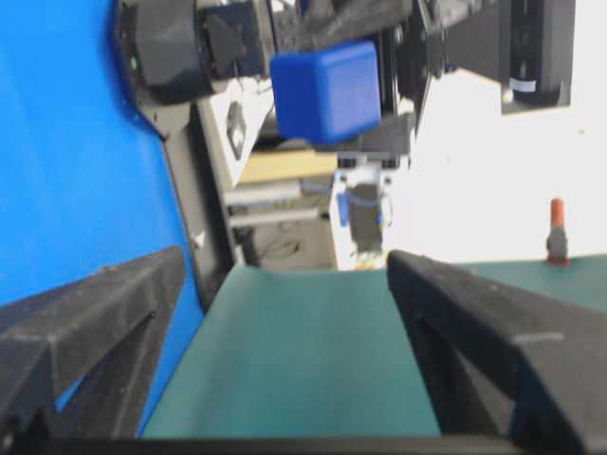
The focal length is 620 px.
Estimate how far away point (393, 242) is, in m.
2.932
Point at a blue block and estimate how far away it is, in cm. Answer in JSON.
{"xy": [325, 89], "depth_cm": 28.0}
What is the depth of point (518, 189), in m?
3.291
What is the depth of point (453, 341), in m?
0.113
